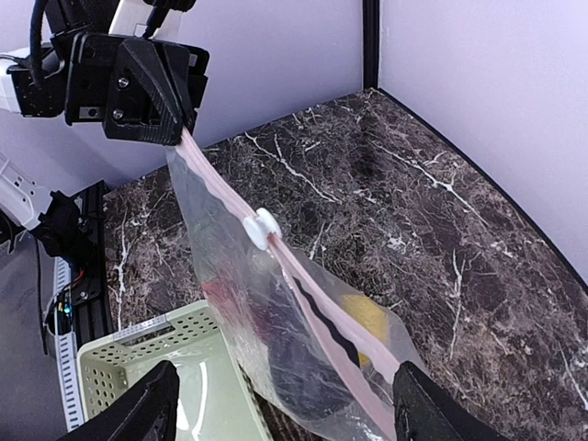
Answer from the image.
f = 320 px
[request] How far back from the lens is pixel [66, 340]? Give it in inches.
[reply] Seen from the camera, pixel [66, 340] lies at a depth of 16.4 in.
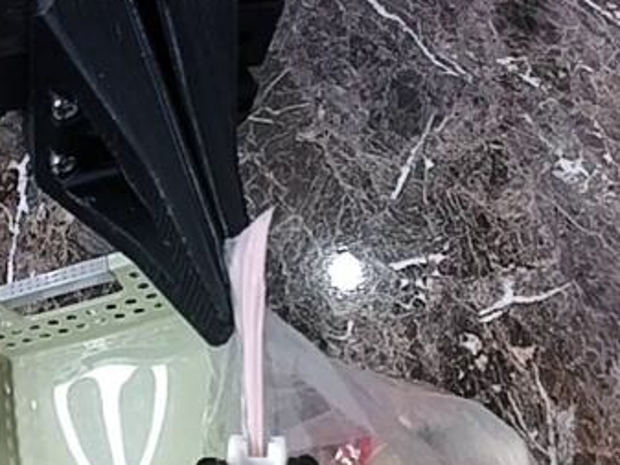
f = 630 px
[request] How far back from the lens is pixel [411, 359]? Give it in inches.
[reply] Seen from the camera, pixel [411, 359] lies at a depth of 16.1 in.
